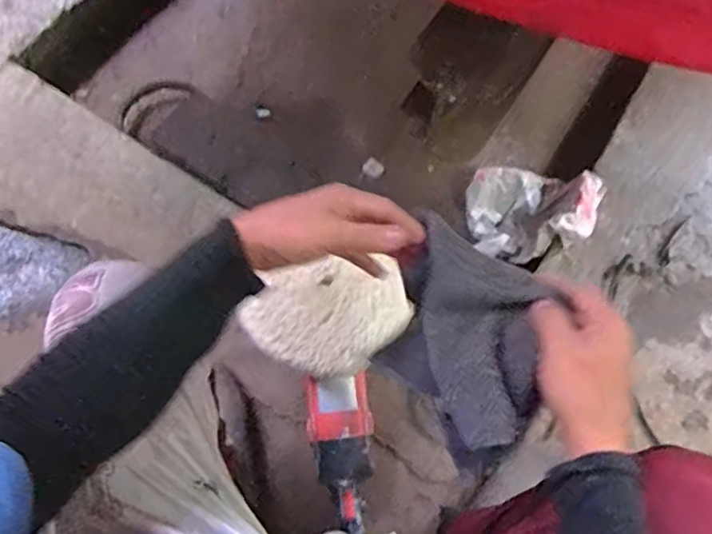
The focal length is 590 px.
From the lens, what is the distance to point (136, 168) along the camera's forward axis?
1027 mm

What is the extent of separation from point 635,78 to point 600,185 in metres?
0.291

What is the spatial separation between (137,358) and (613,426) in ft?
1.125

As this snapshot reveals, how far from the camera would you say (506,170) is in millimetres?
1119

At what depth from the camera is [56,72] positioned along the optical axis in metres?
1.268

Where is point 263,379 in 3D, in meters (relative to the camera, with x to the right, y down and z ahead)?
(-0.147, 0.178, 0.942)

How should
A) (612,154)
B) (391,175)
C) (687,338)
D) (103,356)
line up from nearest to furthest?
(103,356)
(687,338)
(612,154)
(391,175)

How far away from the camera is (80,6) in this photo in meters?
1.204

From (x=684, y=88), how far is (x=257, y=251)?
40.42 inches

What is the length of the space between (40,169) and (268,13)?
0.615 metres

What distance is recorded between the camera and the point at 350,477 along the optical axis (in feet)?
2.590

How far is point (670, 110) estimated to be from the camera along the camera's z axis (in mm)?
1114

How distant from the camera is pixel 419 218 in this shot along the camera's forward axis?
49.7 cm

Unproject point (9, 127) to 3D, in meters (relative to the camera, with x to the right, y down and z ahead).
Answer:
(-0.623, -0.250, 1.065)

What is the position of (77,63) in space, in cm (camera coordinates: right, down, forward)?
(-60.6, -44.3, 129.2)

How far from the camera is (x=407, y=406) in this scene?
0.880 meters

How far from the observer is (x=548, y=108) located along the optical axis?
4.065ft

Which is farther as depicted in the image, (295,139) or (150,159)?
(295,139)

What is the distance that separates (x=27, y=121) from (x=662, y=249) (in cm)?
113.4

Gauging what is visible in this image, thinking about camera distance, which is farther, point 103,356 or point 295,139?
point 295,139

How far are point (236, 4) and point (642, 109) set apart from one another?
880 mm

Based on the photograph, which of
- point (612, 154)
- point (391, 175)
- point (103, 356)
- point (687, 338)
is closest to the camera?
point (103, 356)

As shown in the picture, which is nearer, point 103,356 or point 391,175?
point 103,356
